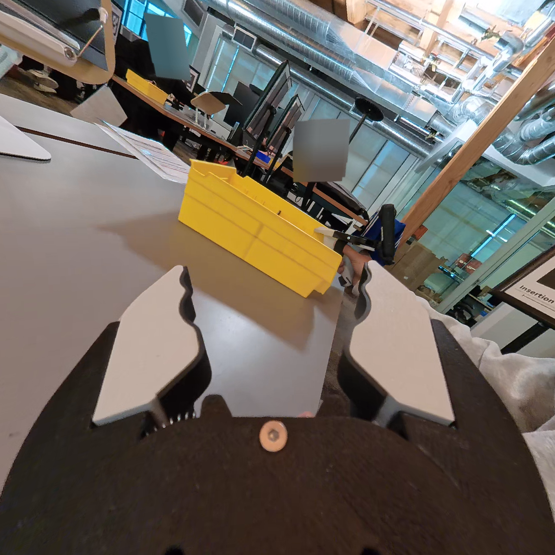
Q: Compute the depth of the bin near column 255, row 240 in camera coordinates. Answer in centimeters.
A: About 39.3 cm.
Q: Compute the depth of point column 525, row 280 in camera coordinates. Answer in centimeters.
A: About 64.5 cm.
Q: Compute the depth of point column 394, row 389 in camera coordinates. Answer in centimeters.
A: About 6.3 cm.
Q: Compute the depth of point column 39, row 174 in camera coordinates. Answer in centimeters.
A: About 29.8 cm.
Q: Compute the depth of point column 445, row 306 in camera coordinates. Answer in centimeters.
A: About 375.6 cm.
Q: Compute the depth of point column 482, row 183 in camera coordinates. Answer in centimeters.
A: About 470.7 cm.
